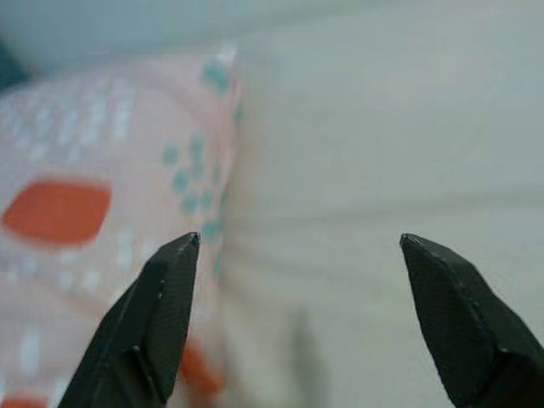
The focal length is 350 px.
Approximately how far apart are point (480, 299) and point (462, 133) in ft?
0.86

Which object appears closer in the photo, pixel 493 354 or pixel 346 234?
pixel 493 354

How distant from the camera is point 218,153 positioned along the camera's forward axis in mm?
295

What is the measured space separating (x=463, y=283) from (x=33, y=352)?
17.6cm

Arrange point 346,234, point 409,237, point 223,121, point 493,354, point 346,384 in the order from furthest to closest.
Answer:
point 223,121, point 346,234, point 346,384, point 409,237, point 493,354

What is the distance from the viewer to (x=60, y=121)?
0.26 m

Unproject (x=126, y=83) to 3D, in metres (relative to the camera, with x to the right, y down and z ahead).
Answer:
(-0.126, -0.101, 0.295)

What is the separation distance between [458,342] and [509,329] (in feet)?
0.04

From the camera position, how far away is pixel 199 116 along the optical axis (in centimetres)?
28.8

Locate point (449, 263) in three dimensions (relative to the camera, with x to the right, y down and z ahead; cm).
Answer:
(4.4, 1.5, 8.4)

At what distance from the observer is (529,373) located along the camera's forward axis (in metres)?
0.06

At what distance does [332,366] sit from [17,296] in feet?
0.54

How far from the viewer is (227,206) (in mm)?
272

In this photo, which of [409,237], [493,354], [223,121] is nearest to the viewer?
[493,354]

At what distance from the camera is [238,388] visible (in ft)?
0.61

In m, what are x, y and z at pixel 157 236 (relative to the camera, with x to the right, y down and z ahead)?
(-0.071, 0.022, 0.212)

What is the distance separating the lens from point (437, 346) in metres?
0.09

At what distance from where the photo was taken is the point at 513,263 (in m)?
0.20

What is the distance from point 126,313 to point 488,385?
0.244 ft

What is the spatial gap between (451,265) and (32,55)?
101.2 cm

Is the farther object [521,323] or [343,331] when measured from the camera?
[343,331]

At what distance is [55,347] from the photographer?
156mm

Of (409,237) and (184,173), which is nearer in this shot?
(409,237)
